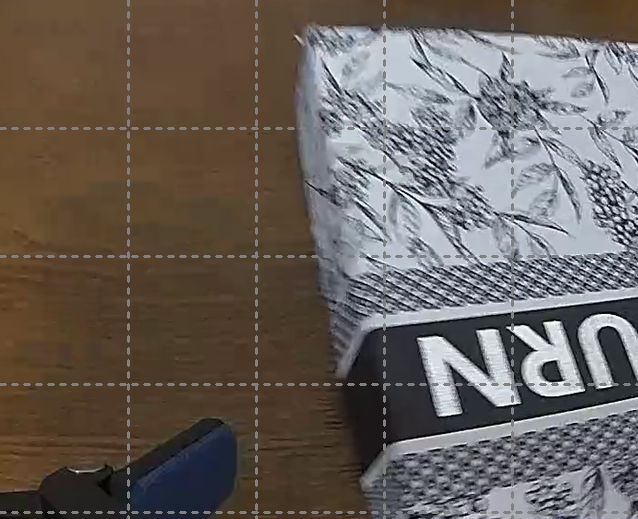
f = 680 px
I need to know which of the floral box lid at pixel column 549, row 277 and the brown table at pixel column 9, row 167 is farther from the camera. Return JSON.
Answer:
{"value": "brown table"}
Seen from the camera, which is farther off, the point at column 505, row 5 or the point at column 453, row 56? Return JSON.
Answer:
{"value": "point at column 505, row 5"}
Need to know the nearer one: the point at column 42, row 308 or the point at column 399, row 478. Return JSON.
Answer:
{"value": "point at column 399, row 478"}
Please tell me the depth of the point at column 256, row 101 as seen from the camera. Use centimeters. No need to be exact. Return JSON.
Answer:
{"value_cm": 28}
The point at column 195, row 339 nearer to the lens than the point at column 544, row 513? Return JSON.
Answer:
{"value": false}
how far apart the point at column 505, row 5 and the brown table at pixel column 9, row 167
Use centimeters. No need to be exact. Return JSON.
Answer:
{"value_cm": 26}
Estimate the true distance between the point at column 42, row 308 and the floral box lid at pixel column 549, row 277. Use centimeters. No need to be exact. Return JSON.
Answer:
{"value_cm": 17}
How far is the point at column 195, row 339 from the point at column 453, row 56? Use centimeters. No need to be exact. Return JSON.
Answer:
{"value_cm": 14}
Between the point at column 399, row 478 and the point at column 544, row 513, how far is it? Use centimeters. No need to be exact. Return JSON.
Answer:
{"value_cm": 4}
